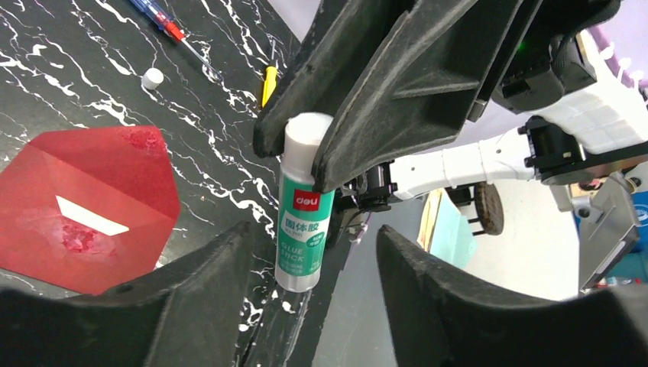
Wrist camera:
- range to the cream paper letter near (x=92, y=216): 0.342 metres
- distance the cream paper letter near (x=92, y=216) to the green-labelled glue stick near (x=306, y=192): 0.332 metres
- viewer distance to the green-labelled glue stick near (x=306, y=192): 0.106 metres
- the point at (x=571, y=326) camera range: 0.038 metres
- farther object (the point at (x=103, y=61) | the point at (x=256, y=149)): The point at (x=103, y=61)
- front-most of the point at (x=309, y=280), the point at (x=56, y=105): The point at (x=309, y=280)
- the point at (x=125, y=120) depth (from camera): 0.393 metres
